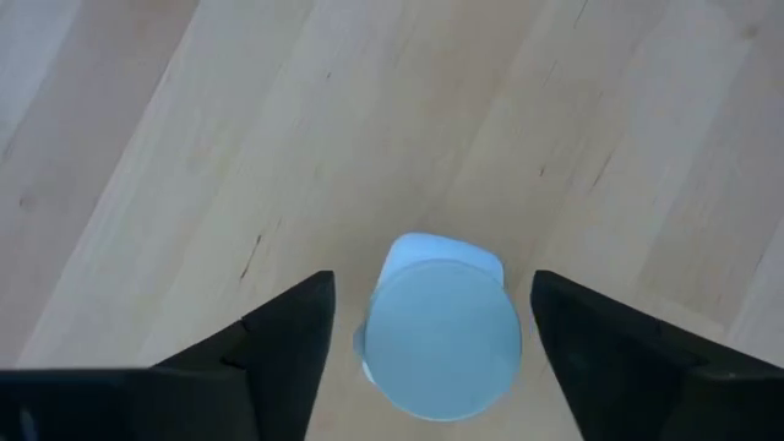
jaw alignment to the white medicine bottle: 0.1 cm right and 0.2 cm down
